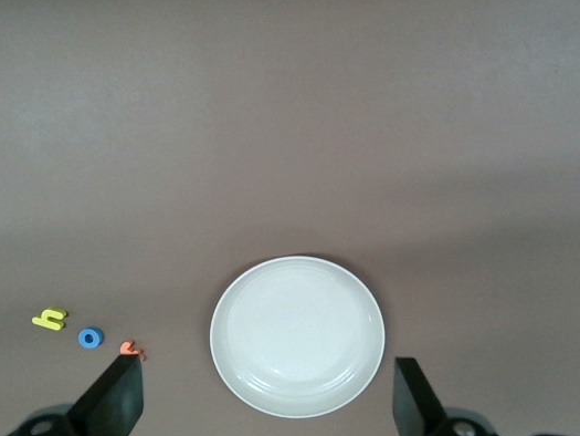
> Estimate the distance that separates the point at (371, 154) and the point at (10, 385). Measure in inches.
Somewhere around 20.3 inches.
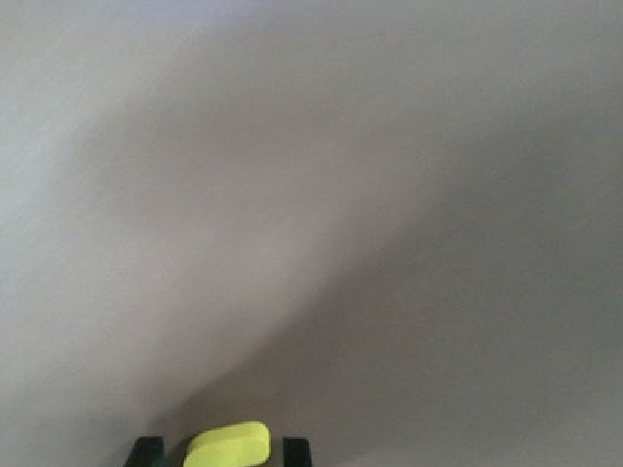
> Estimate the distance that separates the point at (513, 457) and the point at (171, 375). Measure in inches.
Somewhere around 4.2 inches.
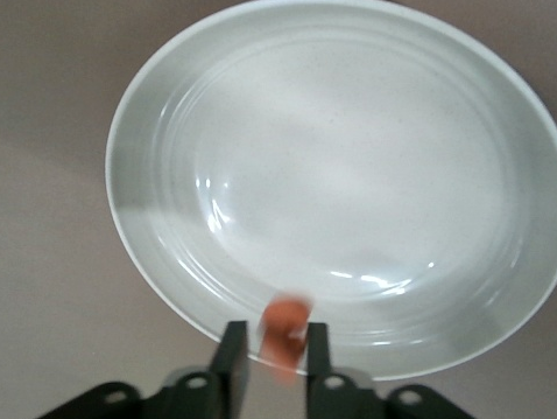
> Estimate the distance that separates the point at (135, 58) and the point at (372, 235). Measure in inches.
Somewhere around 5.3 inches.
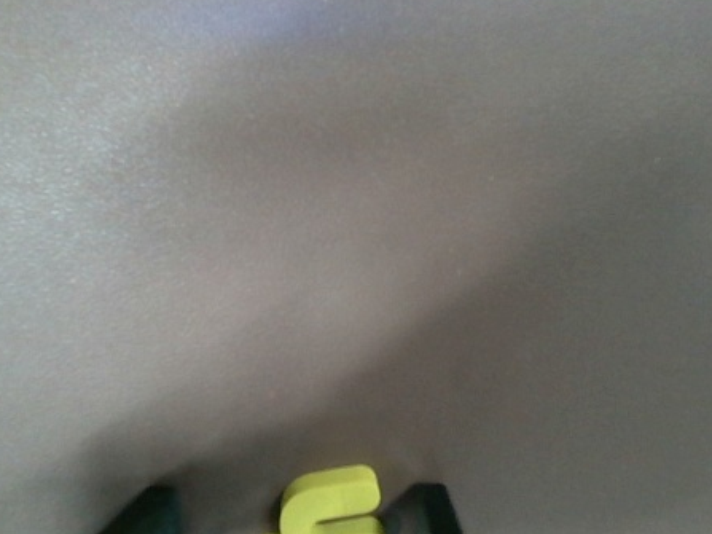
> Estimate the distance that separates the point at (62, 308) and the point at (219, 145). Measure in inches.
Somewhere around 2.0 inches.
